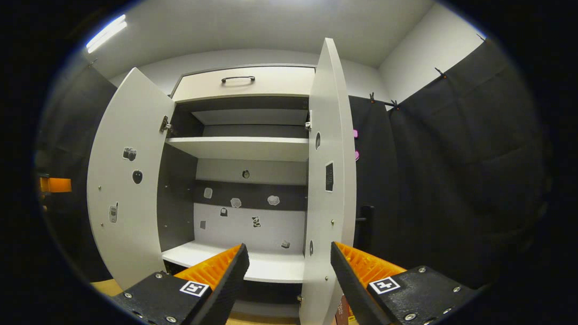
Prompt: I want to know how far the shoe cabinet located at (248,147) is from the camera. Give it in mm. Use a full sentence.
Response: The depth of the shoe cabinet located at (248,147) is 588 mm.

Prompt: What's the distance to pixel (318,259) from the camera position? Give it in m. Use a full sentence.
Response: Relative to the camera, pixel (318,259) sits at a depth of 0.260 m.

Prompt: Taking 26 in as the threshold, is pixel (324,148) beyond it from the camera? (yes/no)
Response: no

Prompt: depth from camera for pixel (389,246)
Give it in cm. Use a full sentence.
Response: The distance from the camera to pixel (389,246) is 89.5 cm.

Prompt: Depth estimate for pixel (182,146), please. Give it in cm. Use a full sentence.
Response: Measured from the camera, pixel (182,146) is 57.4 cm away.

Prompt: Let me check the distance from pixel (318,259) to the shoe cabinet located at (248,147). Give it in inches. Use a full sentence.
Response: Measured in 3D, the distance from pixel (318,259) to the shoe cabinet located at (248,147) is 18.2 in.

